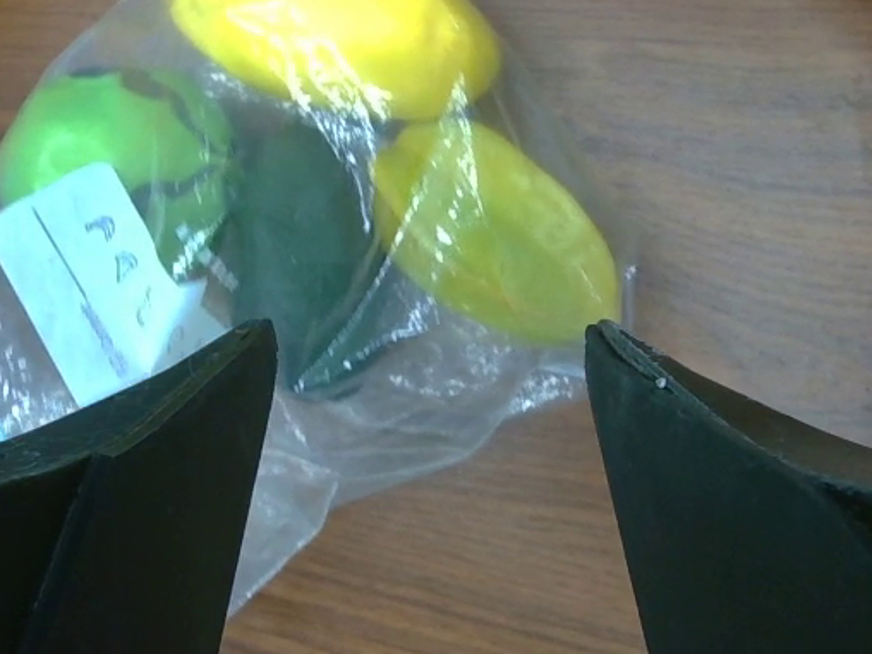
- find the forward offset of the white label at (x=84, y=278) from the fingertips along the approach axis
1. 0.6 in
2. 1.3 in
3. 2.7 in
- 2
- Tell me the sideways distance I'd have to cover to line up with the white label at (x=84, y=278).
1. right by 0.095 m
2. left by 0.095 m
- 2
